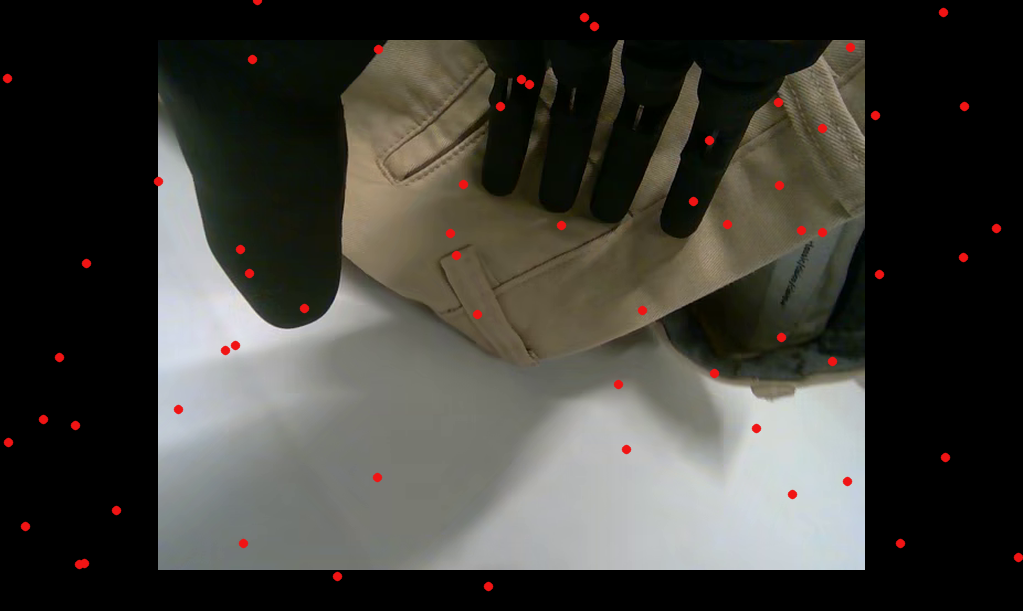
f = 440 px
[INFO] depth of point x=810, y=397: 12.9 in
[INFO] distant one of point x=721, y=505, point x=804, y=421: point x=804, y=421
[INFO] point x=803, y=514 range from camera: 8.5 in
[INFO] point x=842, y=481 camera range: 10.6 in
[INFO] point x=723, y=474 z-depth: 7.8 in
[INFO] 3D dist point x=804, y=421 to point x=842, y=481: 1.6 in
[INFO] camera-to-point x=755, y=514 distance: 7.6 in
